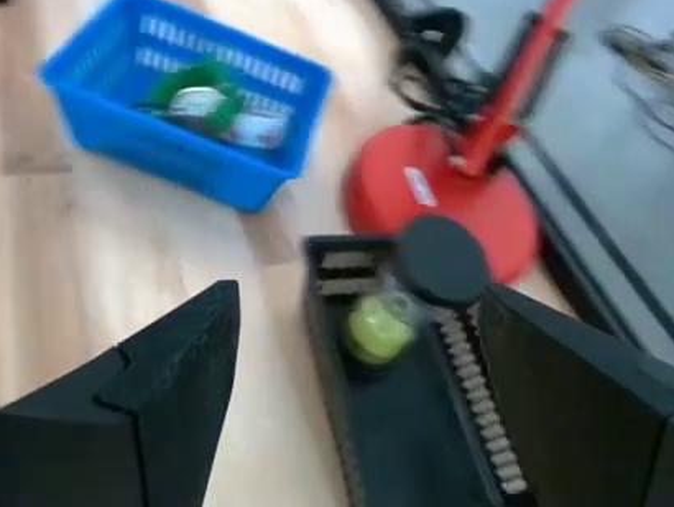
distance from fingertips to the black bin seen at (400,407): 8.4 in
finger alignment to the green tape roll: Left 3.5 in; up 0.4 in
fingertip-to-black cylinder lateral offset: Right 1.9 in
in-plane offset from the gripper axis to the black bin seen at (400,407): Right 1.6 in; down 5.9 in
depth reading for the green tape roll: 14.3 in
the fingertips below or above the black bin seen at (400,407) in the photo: Above
